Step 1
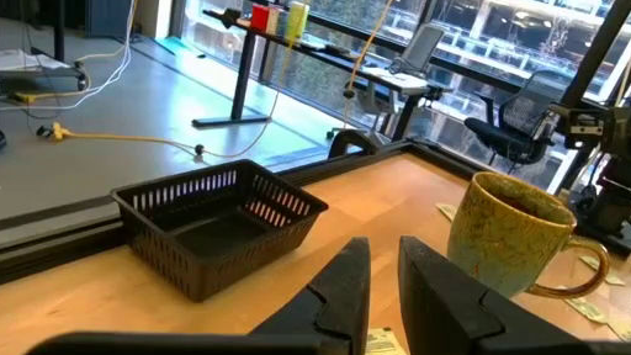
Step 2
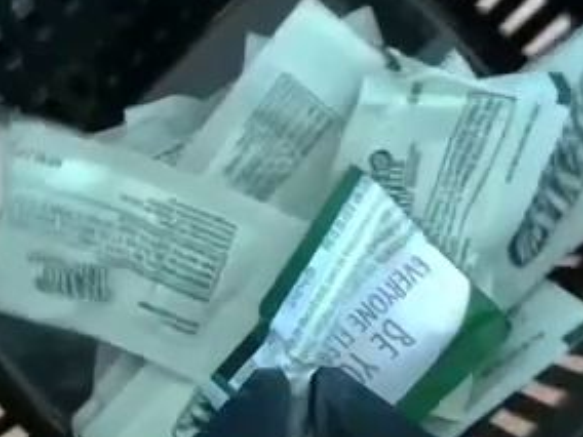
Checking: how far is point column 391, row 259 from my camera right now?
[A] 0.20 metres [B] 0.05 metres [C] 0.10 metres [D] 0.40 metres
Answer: C
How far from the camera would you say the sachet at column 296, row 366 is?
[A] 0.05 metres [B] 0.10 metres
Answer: B
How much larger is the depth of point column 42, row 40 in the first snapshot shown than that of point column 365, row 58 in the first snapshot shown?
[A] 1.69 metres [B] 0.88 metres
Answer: B
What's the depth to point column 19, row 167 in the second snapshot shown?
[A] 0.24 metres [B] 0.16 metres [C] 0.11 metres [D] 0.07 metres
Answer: C
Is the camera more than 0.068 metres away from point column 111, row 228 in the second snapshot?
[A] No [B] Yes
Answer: B
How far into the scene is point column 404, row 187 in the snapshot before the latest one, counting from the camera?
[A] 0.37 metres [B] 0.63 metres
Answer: B
